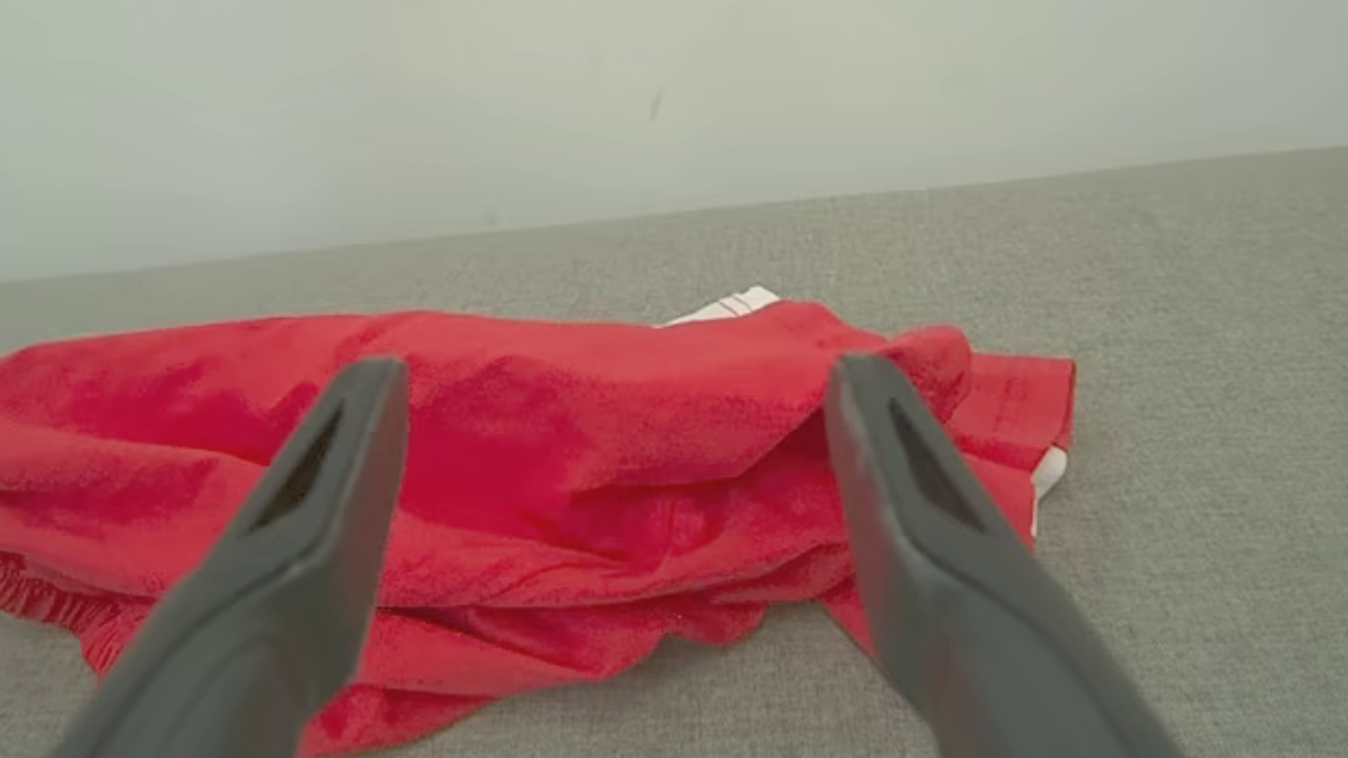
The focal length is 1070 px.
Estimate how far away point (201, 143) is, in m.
0.675
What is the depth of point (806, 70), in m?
0.615
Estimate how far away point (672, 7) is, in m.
0.604
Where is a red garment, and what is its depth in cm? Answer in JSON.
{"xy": [616, 517], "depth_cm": 25.8}
